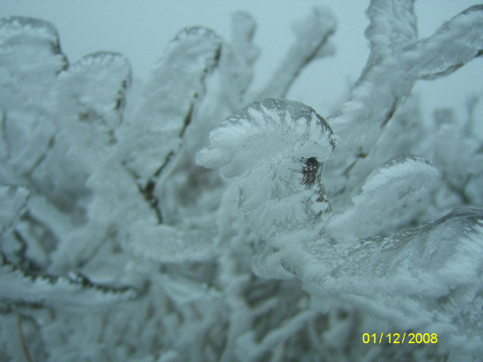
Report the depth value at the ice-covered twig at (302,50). Approximately 18.6cm.
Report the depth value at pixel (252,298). Approximately 13.6cm.
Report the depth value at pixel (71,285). Approximately 11.9cm.
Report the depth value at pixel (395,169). Approximately 9.8cm.
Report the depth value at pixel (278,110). Approximately 7.8cm.
